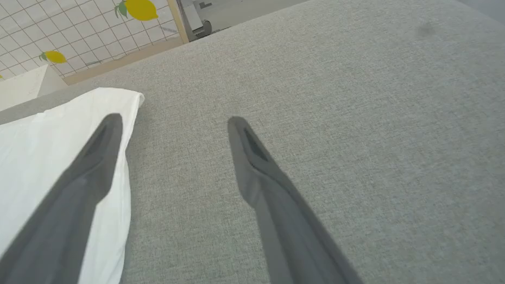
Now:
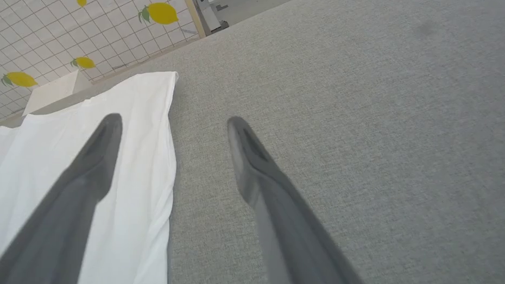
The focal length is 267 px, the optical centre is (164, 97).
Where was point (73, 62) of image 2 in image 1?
[41, 55]
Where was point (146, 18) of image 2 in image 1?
[123, 13]
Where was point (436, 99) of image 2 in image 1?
[445, 156]
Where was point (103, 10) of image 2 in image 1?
[75, 2]
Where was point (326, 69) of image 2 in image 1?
[316, 102]
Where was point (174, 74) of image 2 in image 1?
[138, 94]
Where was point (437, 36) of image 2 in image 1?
[445, 73]
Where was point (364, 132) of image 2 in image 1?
[360, 193]
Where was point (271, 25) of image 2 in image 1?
[255, 39]
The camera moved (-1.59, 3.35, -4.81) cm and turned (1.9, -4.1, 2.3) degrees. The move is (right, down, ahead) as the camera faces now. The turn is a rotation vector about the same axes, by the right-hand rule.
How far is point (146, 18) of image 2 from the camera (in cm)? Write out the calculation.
Same point in image 1: (123, 13)
Lens distortion: small
Without the rotation = (123, 13) rotated by (-1.9, 4.1, -2.3) degrees = (140, 25)
Parallax in y = 25 - 18 = 7 px, too small to triangulate
Estimated depth ≈ 83.3 cm
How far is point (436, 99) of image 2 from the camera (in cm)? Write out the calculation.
Same point in image 1: (445, 156)
Lens distortion: too large to triangulate
Estimated depth ≈ 19.7 cm
